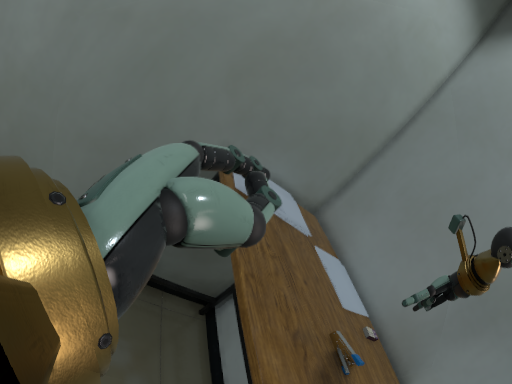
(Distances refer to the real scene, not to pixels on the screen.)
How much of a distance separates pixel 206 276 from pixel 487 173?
3.992 feet

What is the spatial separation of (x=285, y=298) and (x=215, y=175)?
483 millimetres

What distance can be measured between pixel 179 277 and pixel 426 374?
1077 millimetres

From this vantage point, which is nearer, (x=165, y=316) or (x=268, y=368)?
(x=268, y=368)

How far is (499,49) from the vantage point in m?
0.620

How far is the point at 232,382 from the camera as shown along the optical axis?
2.925ft

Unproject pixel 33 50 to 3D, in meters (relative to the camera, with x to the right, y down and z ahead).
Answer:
(-0.689, -0.438, 0.507)

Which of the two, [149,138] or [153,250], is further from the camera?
[149,138]

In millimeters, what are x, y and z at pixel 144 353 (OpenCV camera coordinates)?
(-461, 667, 861)

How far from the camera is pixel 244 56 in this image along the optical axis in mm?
684

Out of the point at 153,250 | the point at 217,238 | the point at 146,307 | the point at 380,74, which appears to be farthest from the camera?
the point at 146,307

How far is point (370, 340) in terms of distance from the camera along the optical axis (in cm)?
55.7

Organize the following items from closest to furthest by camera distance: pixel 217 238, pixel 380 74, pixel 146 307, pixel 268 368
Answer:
1. pixel 217 238
2. pixel 268 368
3. pixel 380 74
4. pixel 146 307

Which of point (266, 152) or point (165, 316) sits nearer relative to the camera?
point (266, 152)

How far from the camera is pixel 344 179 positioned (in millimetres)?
1007

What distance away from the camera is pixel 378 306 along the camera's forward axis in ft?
2.176

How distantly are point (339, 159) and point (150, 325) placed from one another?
106.9 centimetres

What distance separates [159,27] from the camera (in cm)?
58.7

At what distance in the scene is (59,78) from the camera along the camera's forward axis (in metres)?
0.586

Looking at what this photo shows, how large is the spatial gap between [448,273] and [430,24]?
0.871 m

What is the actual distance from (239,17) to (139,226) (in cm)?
74.4

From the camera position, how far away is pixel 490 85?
0.631 metres

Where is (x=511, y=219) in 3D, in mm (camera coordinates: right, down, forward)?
(685, 74, 453)
